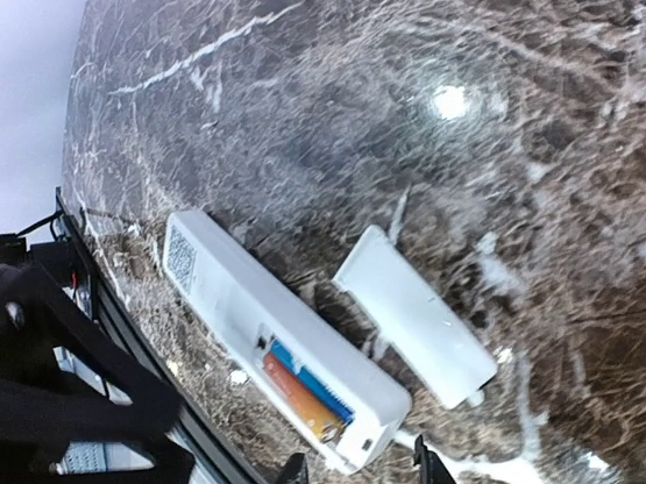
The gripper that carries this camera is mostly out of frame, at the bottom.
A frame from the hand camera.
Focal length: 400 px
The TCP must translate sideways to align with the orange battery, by 15 millimetres left.
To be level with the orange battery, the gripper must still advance 34 millimetres.
